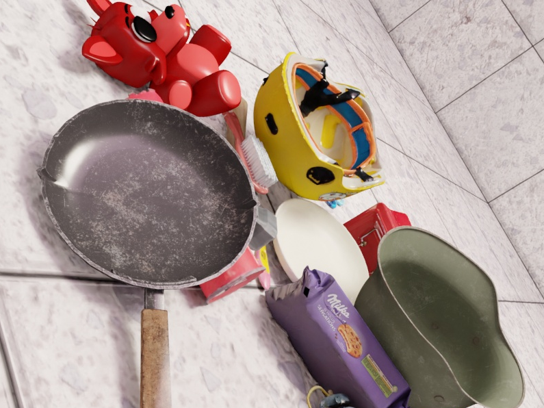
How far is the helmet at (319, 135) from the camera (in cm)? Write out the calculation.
Edge pixels: (319, 59), (319, 201)
Actual size across the line of sight ≈ 20.9 cm
Apparent size = 201 - 59 = 142 px
Focal length ≈ 630 px
Depth = focal length * actual size / apparent size = 630 * 20.9 / 142 = 92.7 cm
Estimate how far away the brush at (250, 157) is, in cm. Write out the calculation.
Edge pixels: (227, 112), (267, 193)
Actual size across the line of sight ≈ 12.1 cm
Apparent size = sqrt((267 - 227)^2 + (193 - 112)^2) = 90 px
Depth = focal length * actual size / apparent size = 630 * 12.1 / 90 = 84.7 cm
